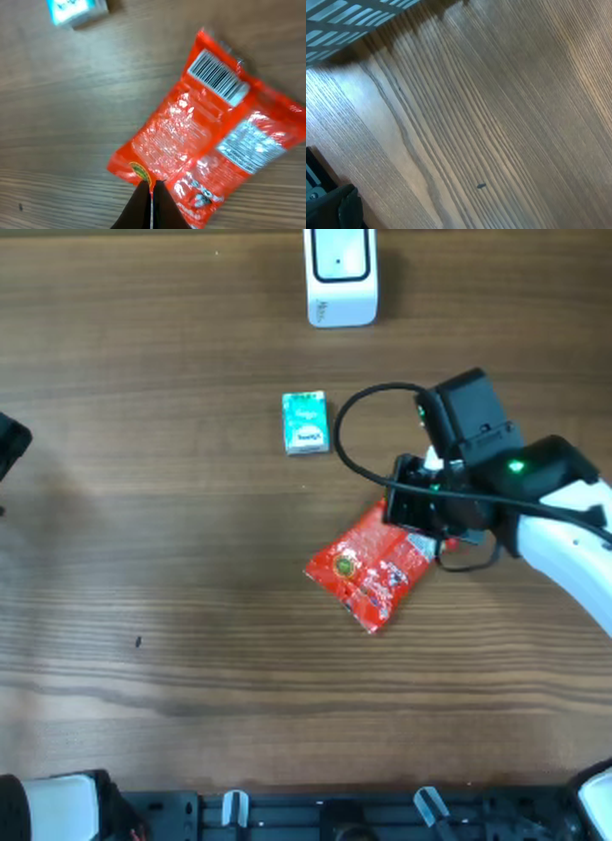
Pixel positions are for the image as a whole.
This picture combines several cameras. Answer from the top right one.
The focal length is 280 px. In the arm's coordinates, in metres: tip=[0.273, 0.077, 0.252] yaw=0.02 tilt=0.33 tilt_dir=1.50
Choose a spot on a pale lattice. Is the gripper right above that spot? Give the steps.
Pale lattice: pixel (328, 0)
Going straight down, the gripper lands at: (492, 102)
Offset right in the picture: about -0.099 m
Offset up in the picture: about 0.085 m
Picture right, in the arm's axes = (cos(yaw), sin(yaw)) = (cos(0.02), sin(0.02)) = (1.000, 0.020)
Picture up, in the arm's axes = (-sin(yaw), cos(yaw)) = (-0.020, 1.000)
Move = offset right * picture right + offset up * picture up = -0.099 * (1.000, 0.020) + 0.085 * (-0.020, 1.000) = (-0.101, 0.083) m
Target = tip + move = (0.273, 0.077) + (-0.101, 0.083) = (0.172, 0.160) m
Distance to move = sqrt((-0.101)^2 + 0.083^2) = 0.131 m
Lined up (within 0.02 m)? 0.131 >= 0.02, so no
